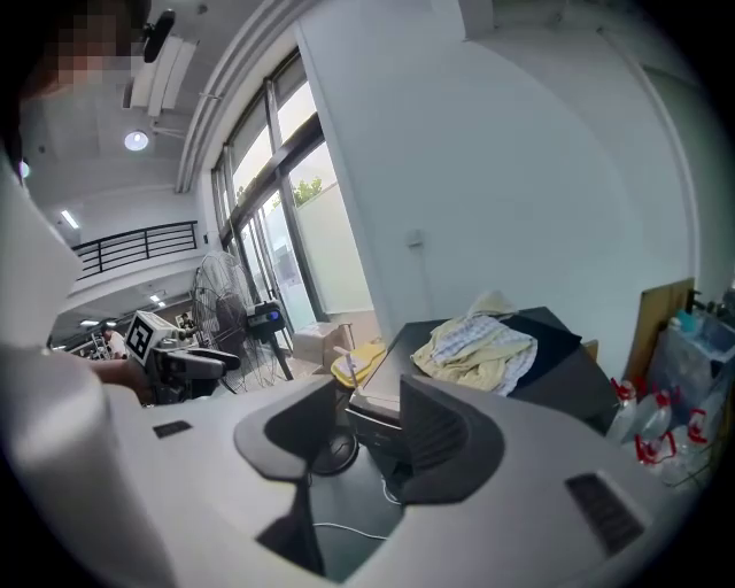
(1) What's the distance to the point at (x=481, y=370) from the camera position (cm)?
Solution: 32.6
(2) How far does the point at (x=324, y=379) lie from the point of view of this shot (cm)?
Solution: 9.2
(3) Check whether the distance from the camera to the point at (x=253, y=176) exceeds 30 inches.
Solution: yes
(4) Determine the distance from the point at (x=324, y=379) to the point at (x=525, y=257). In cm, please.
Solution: 98.7
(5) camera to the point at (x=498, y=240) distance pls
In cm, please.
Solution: 69.9
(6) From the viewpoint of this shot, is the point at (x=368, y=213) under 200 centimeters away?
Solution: yes
